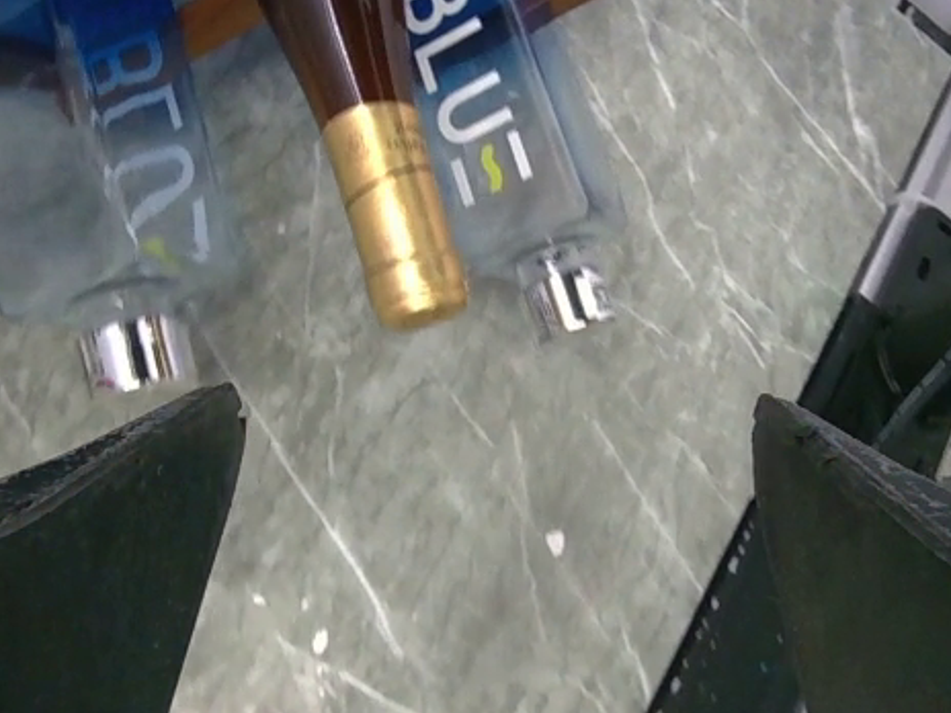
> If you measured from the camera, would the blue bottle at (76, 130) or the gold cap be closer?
the gold cap
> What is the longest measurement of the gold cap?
approximately 6.4 cm
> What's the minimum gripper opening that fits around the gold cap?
approximately 2.6 cm
